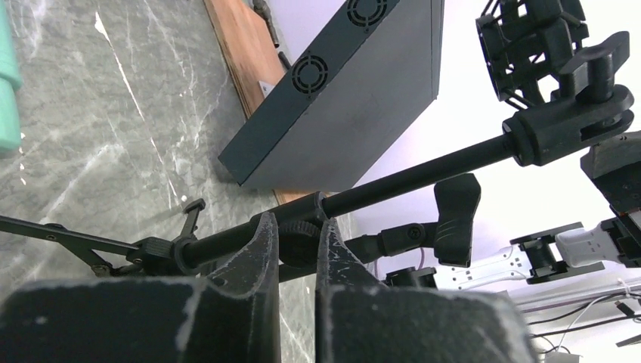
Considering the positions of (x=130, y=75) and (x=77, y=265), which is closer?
(x=77, y=265)

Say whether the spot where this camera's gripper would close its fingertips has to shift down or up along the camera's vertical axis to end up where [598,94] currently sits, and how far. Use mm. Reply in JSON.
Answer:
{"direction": "up", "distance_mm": 49}

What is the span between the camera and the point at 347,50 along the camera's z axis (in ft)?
0.990

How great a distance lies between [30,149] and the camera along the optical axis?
192 mm

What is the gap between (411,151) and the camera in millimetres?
850

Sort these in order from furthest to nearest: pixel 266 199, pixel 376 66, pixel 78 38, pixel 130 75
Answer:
1. pixel 266 199
2. pixel 376 66
3. pixel 130 75
4. pixel 78 38

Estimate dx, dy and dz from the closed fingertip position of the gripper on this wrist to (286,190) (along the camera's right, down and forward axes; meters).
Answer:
(-0.042, -0.007, 0.333)

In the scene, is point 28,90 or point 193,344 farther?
point 28,90

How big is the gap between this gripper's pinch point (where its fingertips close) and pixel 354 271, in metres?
0.067

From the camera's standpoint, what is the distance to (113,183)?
23.7 cm

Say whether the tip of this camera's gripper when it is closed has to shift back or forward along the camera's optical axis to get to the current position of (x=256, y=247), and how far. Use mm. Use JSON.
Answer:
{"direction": "back", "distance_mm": 50}

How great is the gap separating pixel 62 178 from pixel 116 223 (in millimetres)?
44

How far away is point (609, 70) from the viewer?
110 millimetres

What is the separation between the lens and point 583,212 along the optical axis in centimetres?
77.7

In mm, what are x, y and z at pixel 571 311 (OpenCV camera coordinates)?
(576, 292, 738)

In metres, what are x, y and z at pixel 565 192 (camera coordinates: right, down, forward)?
(0.592, 0.021, 0.779)

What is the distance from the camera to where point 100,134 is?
24.0 centimetres

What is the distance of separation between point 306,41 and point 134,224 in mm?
746

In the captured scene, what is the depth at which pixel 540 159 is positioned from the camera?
12.1 cm

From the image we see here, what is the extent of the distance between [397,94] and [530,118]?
38.1cm

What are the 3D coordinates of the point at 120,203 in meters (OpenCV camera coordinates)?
(-0.145, 0.015, 0.236)

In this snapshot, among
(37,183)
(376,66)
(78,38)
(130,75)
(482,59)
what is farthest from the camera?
(482,59)

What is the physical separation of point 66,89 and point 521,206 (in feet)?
2.975

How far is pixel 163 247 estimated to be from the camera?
0.173 metres

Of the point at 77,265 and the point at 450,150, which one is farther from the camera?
the point at 450,150

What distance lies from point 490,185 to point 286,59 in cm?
58.8

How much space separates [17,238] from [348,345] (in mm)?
217
